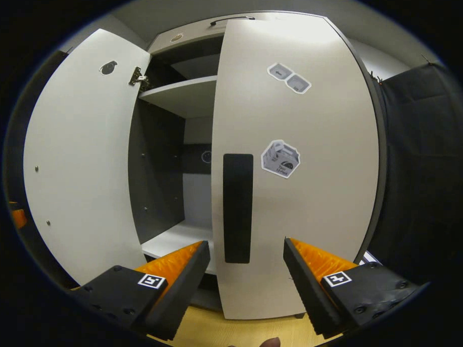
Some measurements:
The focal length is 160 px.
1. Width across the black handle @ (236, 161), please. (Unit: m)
Roughly 0.030 m.
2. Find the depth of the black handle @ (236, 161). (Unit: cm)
Roughly 15.9 cm.
